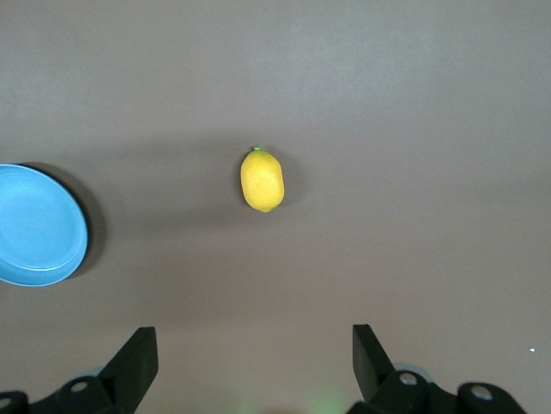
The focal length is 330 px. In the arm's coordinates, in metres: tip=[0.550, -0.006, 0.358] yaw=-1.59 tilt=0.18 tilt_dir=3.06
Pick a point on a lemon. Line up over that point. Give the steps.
Lemon: pixel (263, 185)
Spot straight below the gripper: (269, 187)
Error right in the image ≈ -0.009 m
Error up in the image ≈ 0.002 m
Image right, in the arm's axes = (cos(yaw), sin(yaw)) = (cos(-1.59), sin(-1.59)) = (-0.019, -1.000)
Image up, in the arm's axes = (-sin(yaw), cos(yaw)) = (1.000, -0.019)
Move = error right * image right + error up * image up = -0.009 * (-0.019, -1.000) + 0.002 * (1.000, -0.019) = (0.002, 0.009) m
Goal = tip + move = (0.550, -0.006) + (0.002, 0.009) = (0.552, 0.003) m
Length of the move = sqrt(0.002^2 + 0.009^2) = 0.009 m
Lined up before moving (within 0.02 m)? 0.009 < 0.02, so yes
